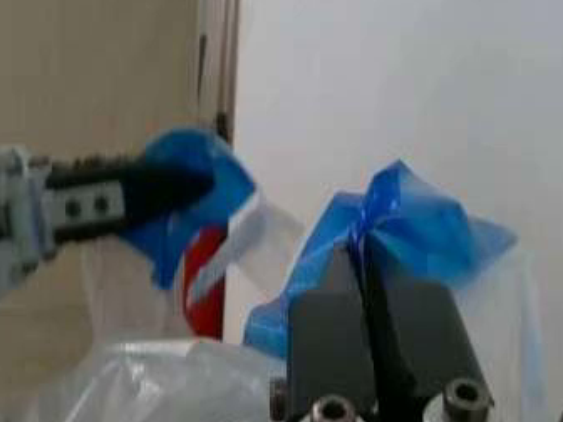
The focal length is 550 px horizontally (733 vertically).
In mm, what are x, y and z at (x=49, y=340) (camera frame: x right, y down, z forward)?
(-738, 311, 1734)

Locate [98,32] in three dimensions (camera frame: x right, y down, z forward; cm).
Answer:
(-68.7, -49.7, 210.6)

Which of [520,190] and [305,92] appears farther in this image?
[305,92]

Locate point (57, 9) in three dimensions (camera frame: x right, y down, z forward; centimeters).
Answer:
(-80.6, -54.2, 203.3)

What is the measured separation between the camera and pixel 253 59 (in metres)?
0.879

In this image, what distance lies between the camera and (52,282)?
6.856ft

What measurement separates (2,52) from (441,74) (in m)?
1.846

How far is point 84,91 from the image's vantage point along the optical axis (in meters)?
2.102

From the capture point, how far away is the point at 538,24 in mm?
453

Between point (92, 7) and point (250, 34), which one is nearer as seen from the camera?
point (250, 34)

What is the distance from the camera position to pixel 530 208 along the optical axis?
449 millimetres

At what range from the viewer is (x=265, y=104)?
84.1cm

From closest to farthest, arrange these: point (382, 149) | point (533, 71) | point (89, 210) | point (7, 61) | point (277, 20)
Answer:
1. point (89, 210)
2. point (533, 71)
3. point (382, 149)
4. point (277, 20)
5. point (7, 61)

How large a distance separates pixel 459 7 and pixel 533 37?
3.50 inches

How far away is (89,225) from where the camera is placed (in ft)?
0.682

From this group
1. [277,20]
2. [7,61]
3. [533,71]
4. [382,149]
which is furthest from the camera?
[7,61]

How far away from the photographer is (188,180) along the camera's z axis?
218 mm

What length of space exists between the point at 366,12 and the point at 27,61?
1.705 metres

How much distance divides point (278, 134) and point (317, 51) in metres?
0.117

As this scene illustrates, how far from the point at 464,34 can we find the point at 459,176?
10.1cm

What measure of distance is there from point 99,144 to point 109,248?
203.6cm

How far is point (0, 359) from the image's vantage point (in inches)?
59.41
